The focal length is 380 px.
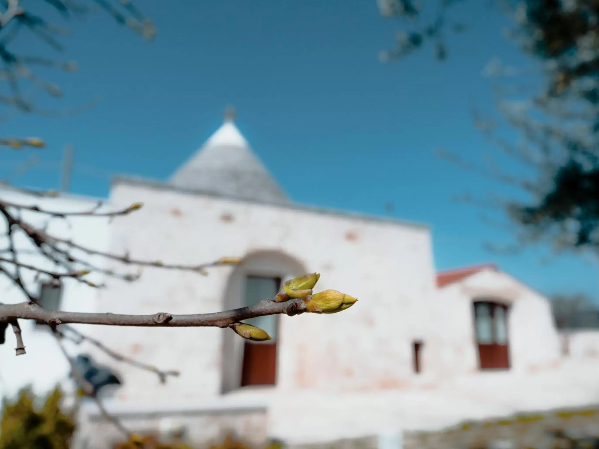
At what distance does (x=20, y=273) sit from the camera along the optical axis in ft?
4.65

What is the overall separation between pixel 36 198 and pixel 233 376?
221 inches

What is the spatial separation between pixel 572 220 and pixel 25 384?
894 cm

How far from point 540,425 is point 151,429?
6.40 m

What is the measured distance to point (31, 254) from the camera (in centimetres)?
140

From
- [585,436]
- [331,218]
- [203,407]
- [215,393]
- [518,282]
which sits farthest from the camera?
[518,282]

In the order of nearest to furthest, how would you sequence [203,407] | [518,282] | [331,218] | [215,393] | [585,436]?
[203,407]
[585,436]
[215,393]
[331,218]
[518,282]

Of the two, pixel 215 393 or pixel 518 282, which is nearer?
pixel 215 393

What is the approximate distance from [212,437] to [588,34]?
24.8ft

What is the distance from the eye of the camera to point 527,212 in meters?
6.06

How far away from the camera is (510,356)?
12026 millimetres

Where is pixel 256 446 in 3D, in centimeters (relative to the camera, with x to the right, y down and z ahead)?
(-56, 288, 502)

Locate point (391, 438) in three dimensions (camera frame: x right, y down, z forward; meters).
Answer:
(0.75, 1.73, 3.09)

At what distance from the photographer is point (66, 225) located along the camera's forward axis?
7.21 meters

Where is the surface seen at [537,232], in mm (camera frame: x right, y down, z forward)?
(3957, 135, 6235)

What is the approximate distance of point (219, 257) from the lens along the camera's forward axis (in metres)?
9.11

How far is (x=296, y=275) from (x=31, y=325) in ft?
20.1

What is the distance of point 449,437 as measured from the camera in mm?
5932

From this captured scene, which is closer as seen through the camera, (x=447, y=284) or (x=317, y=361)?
(x=317, y=361)

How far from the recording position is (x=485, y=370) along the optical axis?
11395mm

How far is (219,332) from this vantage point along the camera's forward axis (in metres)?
8.43

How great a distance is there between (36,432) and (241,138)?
31.7ft

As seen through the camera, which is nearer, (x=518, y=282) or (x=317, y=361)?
(x=317, y=361)
